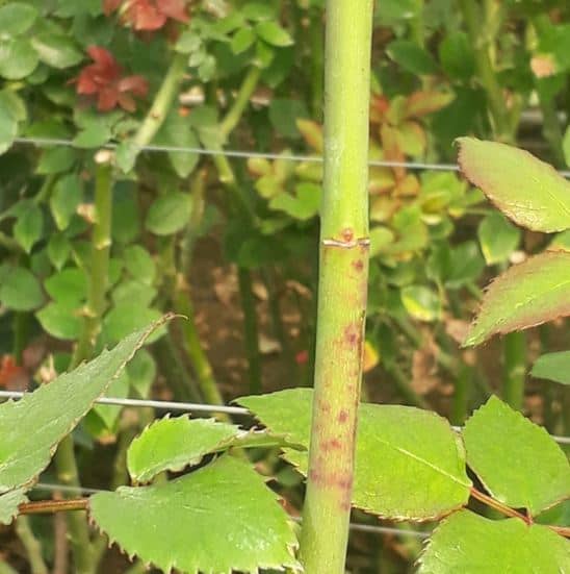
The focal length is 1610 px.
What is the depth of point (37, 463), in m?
0.35
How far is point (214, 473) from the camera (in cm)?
35.7
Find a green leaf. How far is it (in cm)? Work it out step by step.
Position in the image: (382, 453)
Edges: (238, 399), (469, 489)
Span in the image = √((469 - 238)² + (489 - 399)²) = 248 px
Physical span ≈ 5.8 cm
Depth = focal length × physical span / span in the image = 1610 × 5.8 / 248 = 37.7 cm
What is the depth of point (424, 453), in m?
0.38
